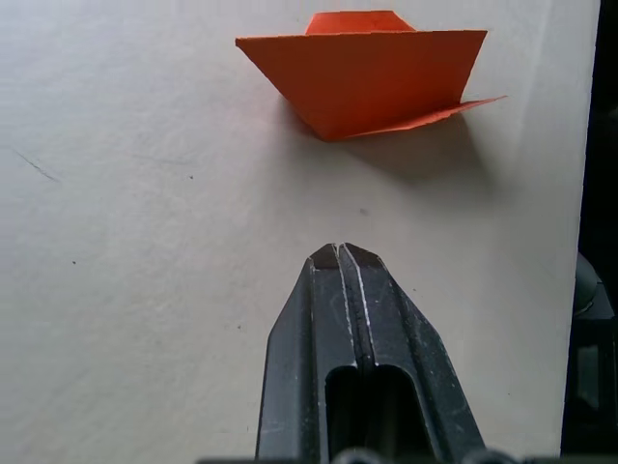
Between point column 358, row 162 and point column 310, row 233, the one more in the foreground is point column 310, row 233.
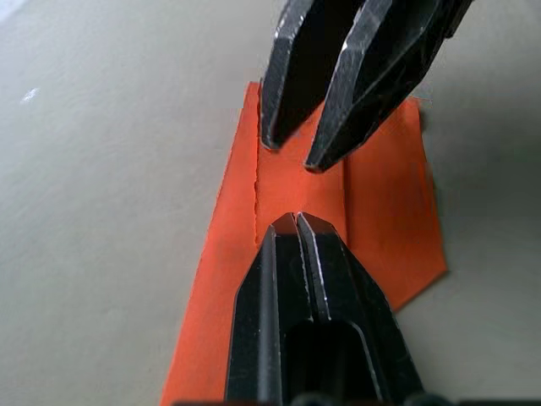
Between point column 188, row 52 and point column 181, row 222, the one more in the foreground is point column 181, row 222.
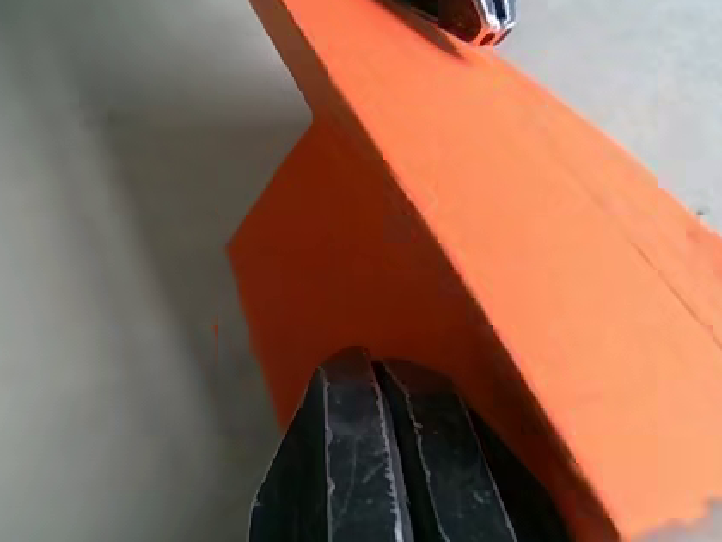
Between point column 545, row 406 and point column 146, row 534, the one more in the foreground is point column 545, row 406.
